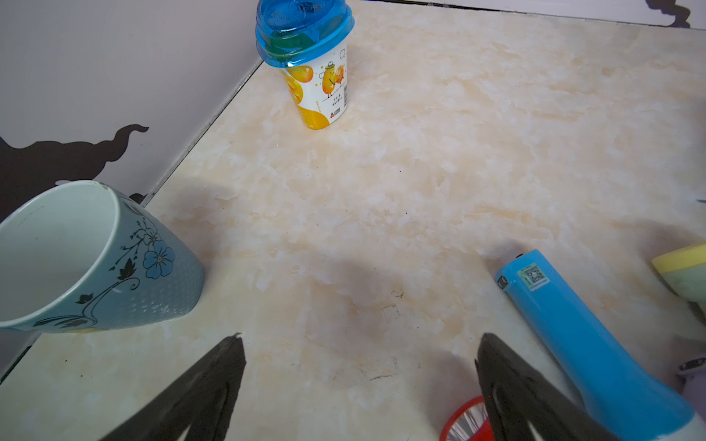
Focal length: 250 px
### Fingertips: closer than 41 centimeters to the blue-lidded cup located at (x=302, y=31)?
Yes

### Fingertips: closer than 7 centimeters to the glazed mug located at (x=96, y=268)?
No

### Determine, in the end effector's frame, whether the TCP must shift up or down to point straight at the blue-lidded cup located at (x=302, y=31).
Up

